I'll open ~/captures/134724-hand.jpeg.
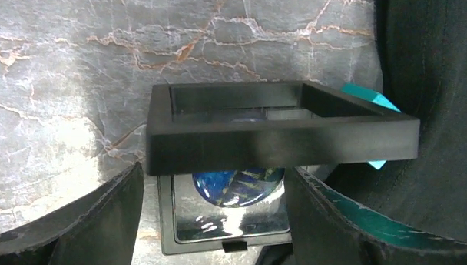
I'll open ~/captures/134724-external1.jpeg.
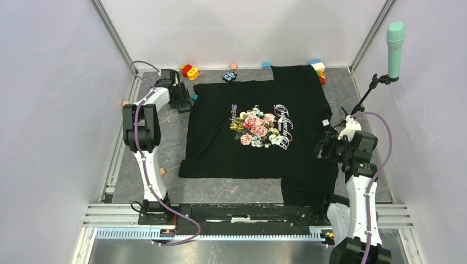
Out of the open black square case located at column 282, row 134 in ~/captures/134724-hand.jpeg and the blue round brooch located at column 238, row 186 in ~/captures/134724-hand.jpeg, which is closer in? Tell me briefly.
The open black square case, I think.
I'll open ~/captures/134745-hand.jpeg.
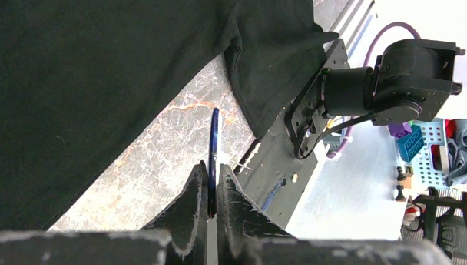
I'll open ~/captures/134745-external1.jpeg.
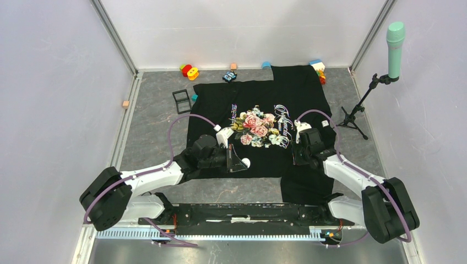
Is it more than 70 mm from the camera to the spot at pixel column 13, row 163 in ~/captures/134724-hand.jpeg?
Yes.
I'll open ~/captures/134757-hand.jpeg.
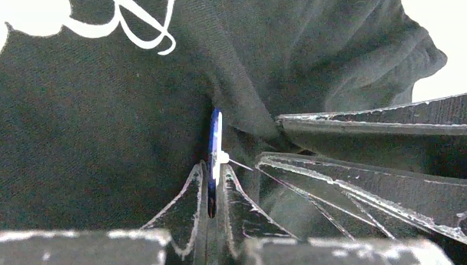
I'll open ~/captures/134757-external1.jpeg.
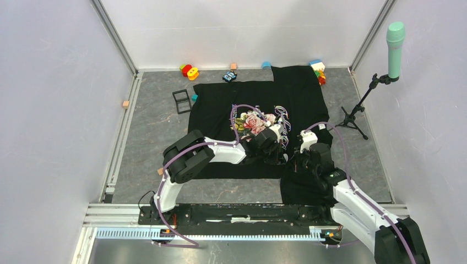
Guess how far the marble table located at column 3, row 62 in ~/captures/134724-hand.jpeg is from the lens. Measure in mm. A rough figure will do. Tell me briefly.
Roughly 125 mm from the viewpoint.
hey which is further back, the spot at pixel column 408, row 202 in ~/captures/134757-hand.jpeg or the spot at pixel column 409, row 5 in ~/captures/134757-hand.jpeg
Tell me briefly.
The spot at pixel column 409, row 5 in ~/captures/134757-hand.jpeg.
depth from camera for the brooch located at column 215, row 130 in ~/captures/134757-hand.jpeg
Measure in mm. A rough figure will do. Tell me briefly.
141 mm from the camera.
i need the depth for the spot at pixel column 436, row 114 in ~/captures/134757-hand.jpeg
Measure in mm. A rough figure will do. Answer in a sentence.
It's about 115 mm away.
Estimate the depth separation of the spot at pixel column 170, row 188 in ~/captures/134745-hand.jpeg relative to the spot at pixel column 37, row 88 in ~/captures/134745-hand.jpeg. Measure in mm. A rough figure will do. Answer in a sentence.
The spot at pixel column 170, row 188 in ~/captures/134745-hand.jpeg sits 81 mm further back.
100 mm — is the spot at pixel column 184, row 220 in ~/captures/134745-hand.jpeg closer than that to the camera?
Yes.
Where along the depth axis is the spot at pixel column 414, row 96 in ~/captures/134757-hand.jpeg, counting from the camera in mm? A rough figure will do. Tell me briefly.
About 281 mm.
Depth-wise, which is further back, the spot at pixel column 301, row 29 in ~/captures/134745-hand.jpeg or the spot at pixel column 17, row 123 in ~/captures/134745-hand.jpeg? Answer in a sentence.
The spot at pixel column 301, row 29 in ~/captures/134745-hand.jpeg is deeper.
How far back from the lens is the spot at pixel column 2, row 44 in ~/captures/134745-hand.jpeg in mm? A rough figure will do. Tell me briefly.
Maybe 163 mm.
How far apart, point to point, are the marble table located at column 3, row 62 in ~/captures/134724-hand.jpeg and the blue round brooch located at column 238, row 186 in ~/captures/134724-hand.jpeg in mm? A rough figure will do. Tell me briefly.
About 108 mm apart.
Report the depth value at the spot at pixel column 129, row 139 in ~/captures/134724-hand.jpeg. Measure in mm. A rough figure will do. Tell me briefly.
Around 144 mm.
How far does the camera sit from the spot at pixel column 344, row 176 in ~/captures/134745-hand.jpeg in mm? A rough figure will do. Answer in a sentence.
The depth is 542 mm.
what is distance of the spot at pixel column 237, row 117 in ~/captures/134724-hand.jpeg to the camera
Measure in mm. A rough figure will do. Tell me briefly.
141 mm, roughly.
